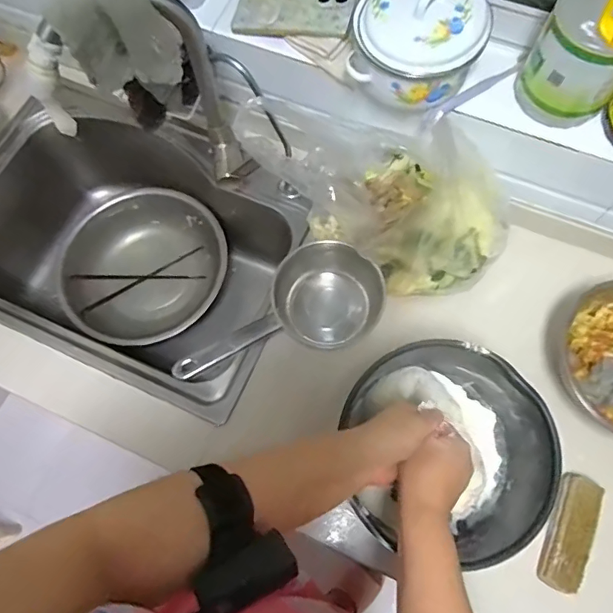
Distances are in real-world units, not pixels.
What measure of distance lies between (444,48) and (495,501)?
0.554 m

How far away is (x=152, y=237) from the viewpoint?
94.3 cm

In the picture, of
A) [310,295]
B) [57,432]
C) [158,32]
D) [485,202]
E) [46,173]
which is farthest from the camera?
[57,432]

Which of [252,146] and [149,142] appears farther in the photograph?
[149,142]

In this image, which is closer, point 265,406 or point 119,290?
point 265,406

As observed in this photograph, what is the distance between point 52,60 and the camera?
0.493m

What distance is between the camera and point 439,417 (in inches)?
20.62

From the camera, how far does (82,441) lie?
6.346 feet

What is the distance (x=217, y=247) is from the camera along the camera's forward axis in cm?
93.4

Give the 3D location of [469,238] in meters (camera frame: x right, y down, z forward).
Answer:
(0.224, -0.094, 0.650)

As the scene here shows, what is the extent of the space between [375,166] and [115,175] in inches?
22.37

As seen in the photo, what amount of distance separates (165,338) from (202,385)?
0.654 feet

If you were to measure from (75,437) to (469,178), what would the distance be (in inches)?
73.46

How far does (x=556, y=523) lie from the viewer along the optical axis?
59.2 centimetres

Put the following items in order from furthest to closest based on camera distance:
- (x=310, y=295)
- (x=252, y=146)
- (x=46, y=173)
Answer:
1. (x=46, y=173)
2. (x=310, y=295)
3. (x=252, y=146)

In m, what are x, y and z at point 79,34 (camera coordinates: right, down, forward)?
(-0.226, -0.271, 0.471)

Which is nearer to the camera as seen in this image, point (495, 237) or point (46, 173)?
point (495, 237)

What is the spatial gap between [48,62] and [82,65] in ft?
0.108

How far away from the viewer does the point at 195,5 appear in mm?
677

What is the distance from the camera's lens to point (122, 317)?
0.919 meters

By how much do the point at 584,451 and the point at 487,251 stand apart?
301 mm

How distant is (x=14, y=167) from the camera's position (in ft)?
2.788

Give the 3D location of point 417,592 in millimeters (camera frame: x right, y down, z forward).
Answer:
(87, 224, 371)
